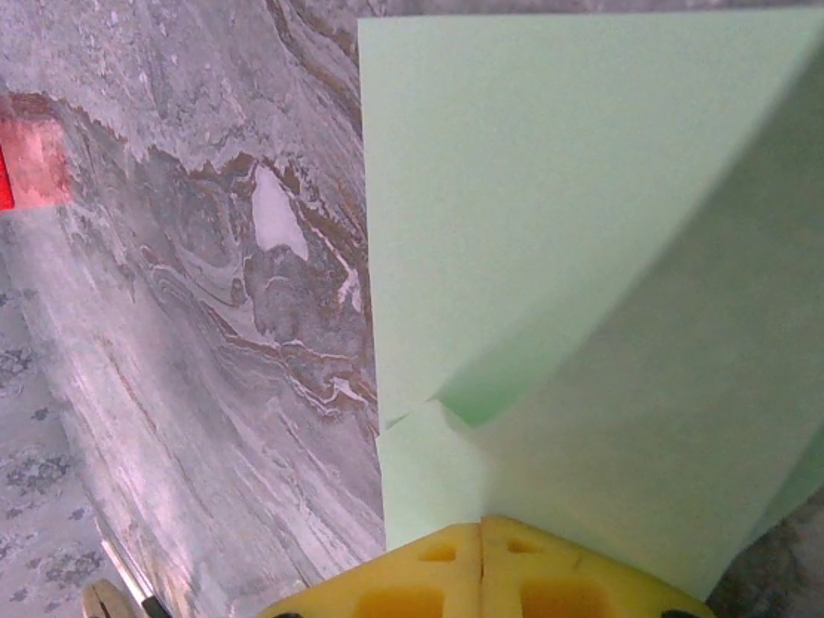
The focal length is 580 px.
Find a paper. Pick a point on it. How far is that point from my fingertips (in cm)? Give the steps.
Where the fingertips would meet: at (483, 548), depth: about 9.3 cm
Paper: at (642, 283), depth: about 6.1 cm
Ahead = object depth - fingertip depth = 6.1 - 9.3 = -3.2 cm
Right of the fingertips: about 1.6 cm
Down from the fingertips: about -4.0 cm
Straight-line distance = sqrt(ahead^2 + right^2 + down^2) = sqrt((-3.2)^2 + 1.6^2 + (-4.0)^2) = 5.4 cm
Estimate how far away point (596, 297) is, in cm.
6.5
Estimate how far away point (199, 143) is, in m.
0.131
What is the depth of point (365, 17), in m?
0.079
